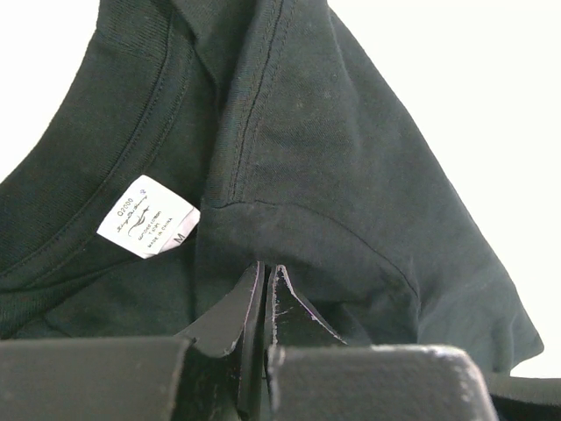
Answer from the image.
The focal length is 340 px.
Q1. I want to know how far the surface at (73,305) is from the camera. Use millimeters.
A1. Estimated at 136mm.

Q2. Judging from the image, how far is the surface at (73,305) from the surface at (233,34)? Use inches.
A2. I get 5in.

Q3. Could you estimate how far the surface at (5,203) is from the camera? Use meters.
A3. Close to 0.11m.

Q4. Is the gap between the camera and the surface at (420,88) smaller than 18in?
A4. Yes.

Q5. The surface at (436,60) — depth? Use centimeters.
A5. Its depth is about 20cm.

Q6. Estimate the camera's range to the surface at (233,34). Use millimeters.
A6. It's roughly 129mm from the lens.

